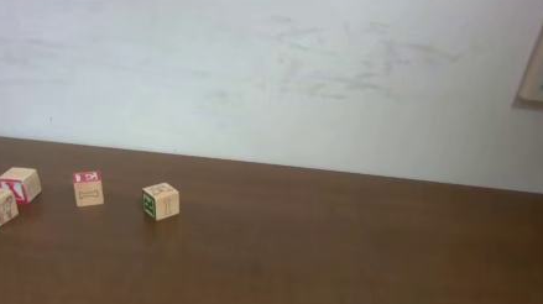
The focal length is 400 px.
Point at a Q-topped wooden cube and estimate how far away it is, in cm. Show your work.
Location: (160, 195)
Edges: (142, 201), (178, 201)
Span in the image = 178 - 142 = 36 px
Actual span ≈ 4.0 cm
Distance from the camera = focal length · actual span / span in the image = 400 · 4.0 / 36 = 44.4 cm
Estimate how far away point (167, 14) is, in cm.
53.1
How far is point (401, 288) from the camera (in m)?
0.390
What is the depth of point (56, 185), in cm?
50.7
